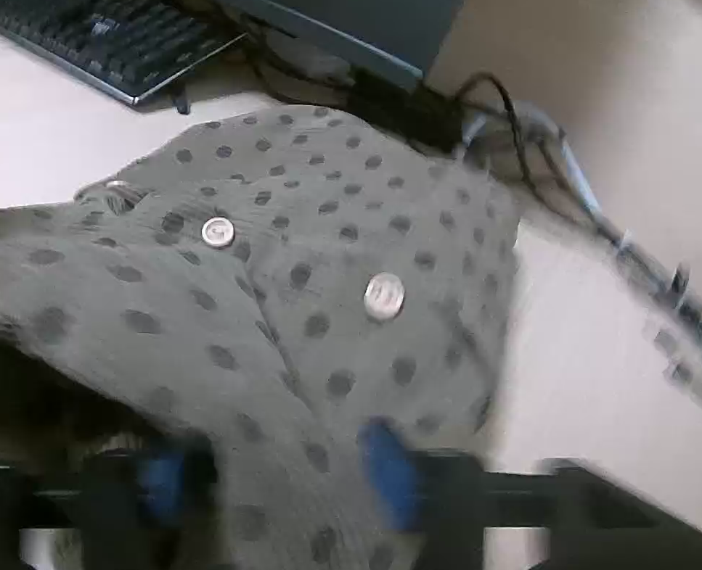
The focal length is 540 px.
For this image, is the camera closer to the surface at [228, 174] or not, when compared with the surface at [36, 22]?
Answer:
Yep.
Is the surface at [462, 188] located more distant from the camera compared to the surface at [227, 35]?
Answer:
Nope.
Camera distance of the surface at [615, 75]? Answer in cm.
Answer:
44.8
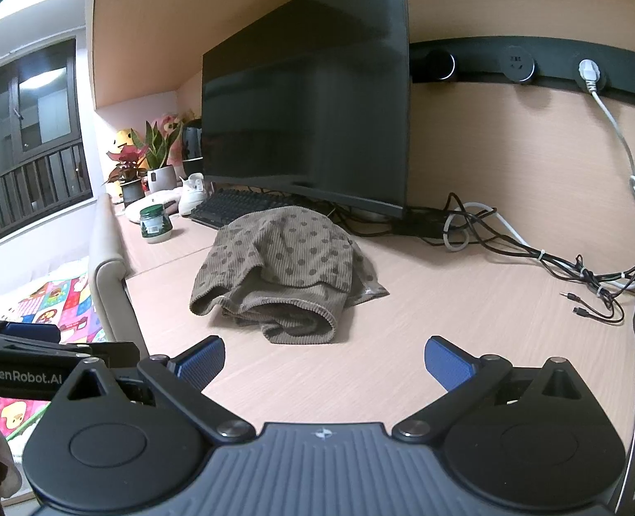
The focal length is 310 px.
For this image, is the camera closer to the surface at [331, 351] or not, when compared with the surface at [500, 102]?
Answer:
Yep.
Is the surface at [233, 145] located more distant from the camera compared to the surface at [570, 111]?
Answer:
Yep.
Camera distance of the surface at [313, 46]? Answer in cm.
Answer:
46.2
